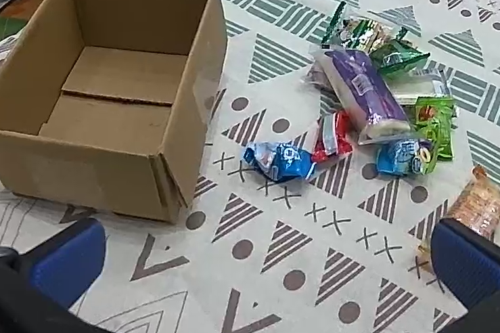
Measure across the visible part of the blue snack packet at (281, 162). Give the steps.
True size: about 5.4 cm
Opposite edges: (245, 161), (312, 163)
Size in pixels = sqrt((312 - 245)^2 + (163 - 161)^2) = 67 px
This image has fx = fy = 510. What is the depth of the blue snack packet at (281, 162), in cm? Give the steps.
Distance = focal length * true size / size in pixels = 510 * 5.4 / 67 = 41.1 cm
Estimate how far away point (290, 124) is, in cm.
44.9
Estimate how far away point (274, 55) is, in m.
0.528
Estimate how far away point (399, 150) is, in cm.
40.2
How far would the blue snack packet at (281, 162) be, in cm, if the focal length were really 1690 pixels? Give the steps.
Distance = focal length * true size / size in pixels = 1690 * 5.4 / 67 = 136.2 cm
